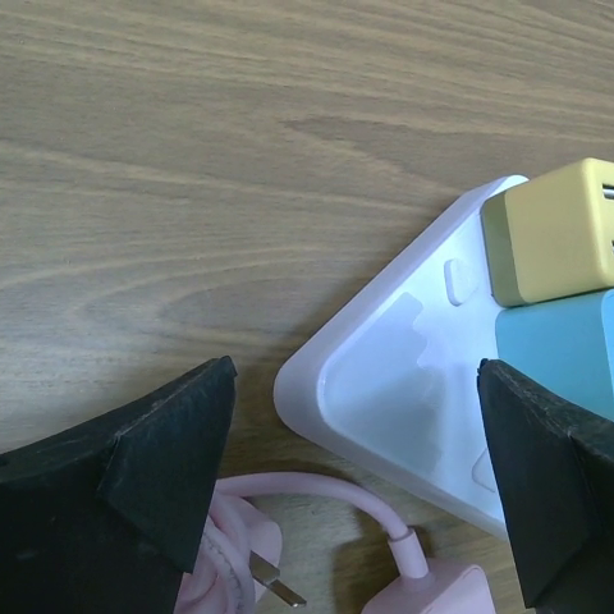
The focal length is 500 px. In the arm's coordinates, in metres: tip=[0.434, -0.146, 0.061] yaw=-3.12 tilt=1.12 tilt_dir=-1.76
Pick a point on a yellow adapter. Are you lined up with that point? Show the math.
Yellow adapter: pixel (560, 230)
Going straight down, the gripper lands at: (356, 368)
Error right in the image: about 0.059 m
Error up in the image: about 0.042 m
Image right, in the arm's axes = (cos(yaw), sin(yaw)) = (cos(-3.12), sin(-3.12)) = (-1.000, -0.022)
Image up, in the arm's axes = (-sin(yaw), cos(yaw)) = (0.022, -1.000)
Move = error right * image right + error up * image up = 0.059 * (-1.000, -0.022) + 0.042 * (0.022, -1.000) = (-0.058, -0.043) m
Target = tip + move = (0.434, -0.146) + (-0.058, -0.043) = (0.376, -0.189) m
Length of the move = sqrt((-0.058)^2 + (-0.043)^2) = 0.072 m
Lined up (within 0.02 m)? 0.072 >= 0.02, so no
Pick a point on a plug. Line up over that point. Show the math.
Plug: pixel (453, 589)
Going straight down, the gripper lands at: (356, 368)
Error right in the image: about 0.042 m
Error up in the image: about -0.073 m
Image right, in the arm's axes = (cos(yaw), sin(yaw)) = (cos(-3.12), sin(-3.12)) = (-1.000, -0.022)
Image up, in the arm's axes = (-sin(yaw), cos(yaw)) = (0.022, -1.000)
Move = error right * image right + error up * image up = 0.042 * (-1.000, -0.022) + (-0.073) * (0.022, -1.000) = (-0.044, 0.072) m
Target = tip + move = (0.434, -0.146) + (-0.044, 0.072) = (0.390, -0.074) m
Length of the move = sqrt((-0.044)^2 + 0.072^2) = 0.084 m
Lined up before moving (within 0.02 m)? 0.084 >= 0.02, so no
